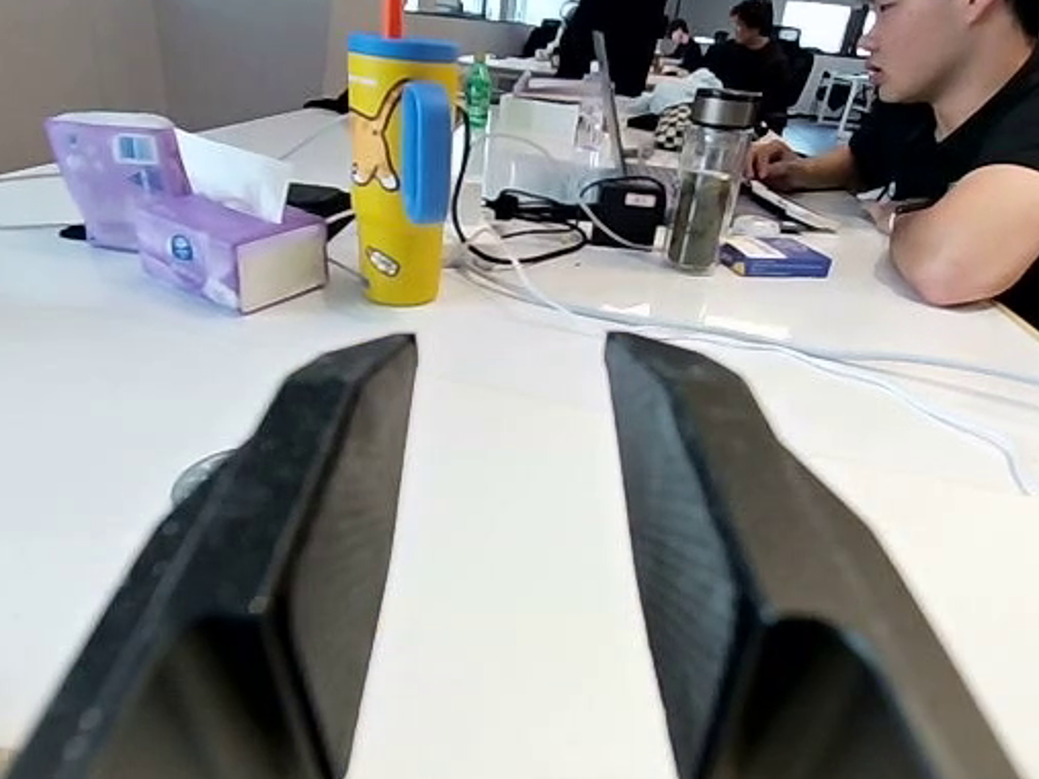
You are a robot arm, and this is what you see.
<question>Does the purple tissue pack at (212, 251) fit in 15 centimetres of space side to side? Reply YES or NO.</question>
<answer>YES</answer>
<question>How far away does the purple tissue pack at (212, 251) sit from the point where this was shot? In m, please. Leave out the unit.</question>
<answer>0.47</answer>
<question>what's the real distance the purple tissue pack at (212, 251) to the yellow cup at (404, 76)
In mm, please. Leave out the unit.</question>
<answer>193</answer>
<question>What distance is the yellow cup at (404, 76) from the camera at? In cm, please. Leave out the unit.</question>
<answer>43</answer>
